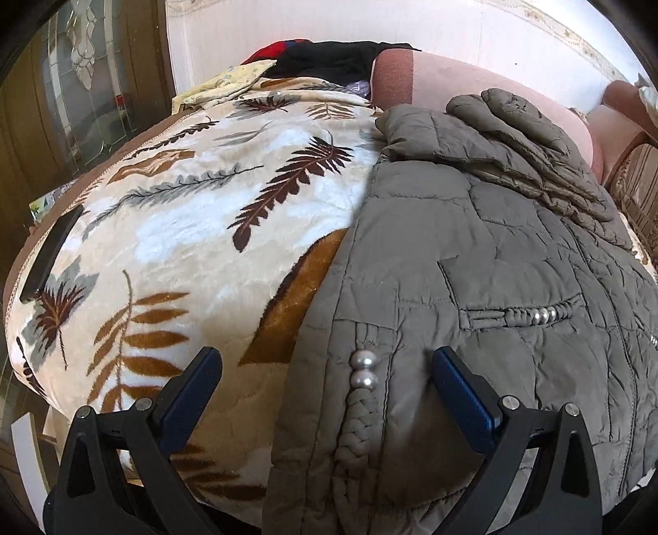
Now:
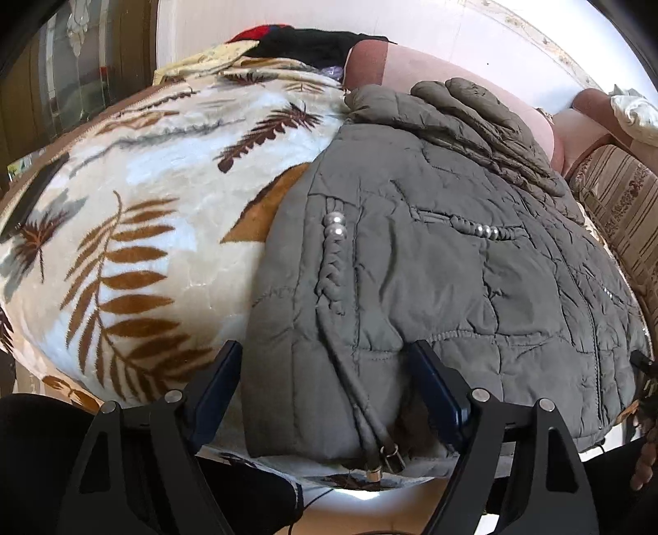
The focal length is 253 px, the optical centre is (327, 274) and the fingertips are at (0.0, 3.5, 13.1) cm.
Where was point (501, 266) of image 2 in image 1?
[556, 371]
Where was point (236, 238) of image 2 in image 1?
[256, 358]
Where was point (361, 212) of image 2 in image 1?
[399, 338]
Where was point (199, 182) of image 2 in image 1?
[211, 269]
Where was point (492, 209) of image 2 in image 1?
[550, 277]
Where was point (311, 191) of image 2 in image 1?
[337, 314]
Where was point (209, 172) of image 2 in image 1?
[222, 251]
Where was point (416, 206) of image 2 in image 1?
[466, 307]
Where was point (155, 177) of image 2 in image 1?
[165, 255]
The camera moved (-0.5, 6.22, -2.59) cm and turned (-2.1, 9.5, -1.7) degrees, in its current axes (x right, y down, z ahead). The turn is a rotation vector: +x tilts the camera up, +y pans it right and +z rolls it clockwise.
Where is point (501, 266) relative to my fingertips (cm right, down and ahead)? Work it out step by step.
Same point in image 1: (556, 371)
Lens distortion: too large to triangulate
Depth ≈ 14.4 cm
Right of the camera ≈ 11.9 cm
Down from the camera ≈ -0.5 cm
From the fingertips = (right, down, depth) - fingertips = (11.9, -0.5, 14.4) - (0.0, 3.5, 13.1) = (11.9, -4.0, 1.3) cm
Between the fingers? no
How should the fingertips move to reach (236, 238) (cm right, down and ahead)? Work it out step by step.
Same point in image 1: (256, 358)
Lens distortion: small
With the camera's turn undone = (256, 358) rotated by (2.1, -9.5, 1.7) degrees = (207, 350)
Disparity in y = 350 - 238 = 112 px
Pixels from centre = 350 - 274 = 76 px
Depth = (focal length · move down - pixels from centre · move ahead) / disparity = (253 · 6.22 - 76 · (-2.59)) / 112 = (1573.66 - (-196.84)) / 112 = 1770.5 / 112 = 15.8 cm
Right of the camera ≈ -6.0 cm
Down from the camera ≈ -2.4 cm
From the fingertips = (right, down, depth) - fingertips = (-6.0, -2.4, 15.8) - (0.0, 3.5, 13.1) = (-6.0, -5.9, 2.7) cm
Between the fingers? no
